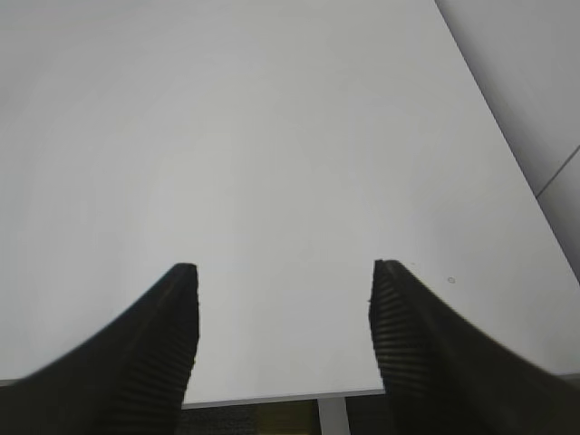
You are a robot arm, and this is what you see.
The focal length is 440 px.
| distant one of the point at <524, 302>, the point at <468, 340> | The point at <524, 302>. |
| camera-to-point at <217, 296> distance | 361 millimetres. |
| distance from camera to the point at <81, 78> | 464 millimetres. |
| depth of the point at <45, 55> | 475 millimetres. |
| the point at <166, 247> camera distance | 374 millimetres. |
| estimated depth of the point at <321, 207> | 426 millimetres. |
